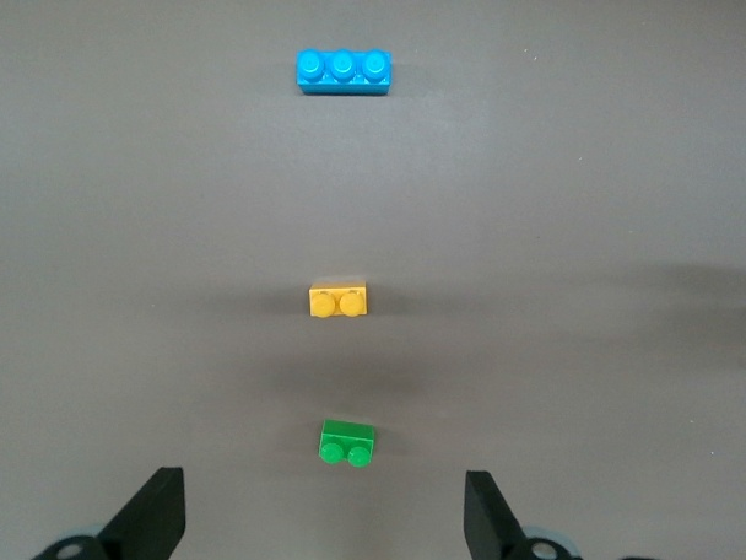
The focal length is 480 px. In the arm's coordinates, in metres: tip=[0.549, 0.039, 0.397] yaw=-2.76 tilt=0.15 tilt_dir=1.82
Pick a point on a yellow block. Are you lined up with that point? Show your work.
Yellow block: at (330, 297)
Going straight down, the gripper lands at: (355, 272)
Offset right in the picture ≈ -0.025 m
Offset up in the picture ≈ -0.020 m
Picture right, in the arm's axes = (cos(yaw), sin(yaw)) = (cos(-2.76), sin(-2.76)) = (-0.928, -0.372)
Picture up, in the arm's axes = (-sin(yaw), cos(yaw)) = (0.372, -0.928)
Move = offset right · picture right + offset up · picture up = -0.025 · (-0.928, -0.372) + (-0.020) · (0.372, -0.928) = (0.016, 0.028) m
New position = tip + move = (0.549, 0.039) + (0.016, 0.028) = (0.565, 0.067) m
Distance to move = √(0.016² + 0.028²) = 0.032 m
Lined up (within 0.02 m)? 0.032 ≥ 0.02, so no
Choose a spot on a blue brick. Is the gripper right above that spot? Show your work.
Blue brick: at (324, 73)
Going straight down, the gripper lands at: (355, 272)
Offset right in the picture ≈ -0.026 m
Offset up in the picture ≈ 0.207 m
Picture right, in the arm's axes = (cos(yaw), sin(yaw)) = (cos(-2.76), sin(-2.76)) = (-0.928, -0.372)
Picture up, in the arm's axes = (-sin(yaw), cos(yaw)) = (0.372, -0.928)
Move = offset right · picture right + offset up · picture up = -0.026 · (-0.928, -0.372) + 0.207 · (0.372, -0.928) = (0.101, -0.182) m
New position = tip + move = (0.549, 0.039) + (0.101, -0.182) = (0.650, -0.143) m
Distance to move = √(0.101² + (-0.182)²) = 0.208 m
Lined up (within 0.02 m)? 0.208 ≥ 0.02, so no
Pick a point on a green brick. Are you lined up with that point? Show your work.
Green brick: at (346, 441)
Going straight down, the gripper lands at: (355, 272)
Offset right in the picture ≈ -0.013 m
Offset up in the picture ≈ -0.193 m
Picture right, in the arm's axes = (cos(yaw), sin(yaw)) = (cos(-2.76), sin(-2.76)) = (-0.928, -0.372)
Picture up, in the arm's axes = (-sin(yaw), cos(yaw)) = (0.372, -0.928)
Move = offset right · picture right + offset up · picture up = -0.013 · (-0.928, -0.372) + (-0.193) · (0.372, -0.928) = (-0.060, 0.184) m
New position = tip + move = (0.549, 0.039) + (-0.060, 0.184) = (0.489, 0.223) m
Distance to move = √((-0.060)² + 0.184²) = 0.194 m
Lined up (within 0.02 m)? 0.194 ≥ 0.02, so no
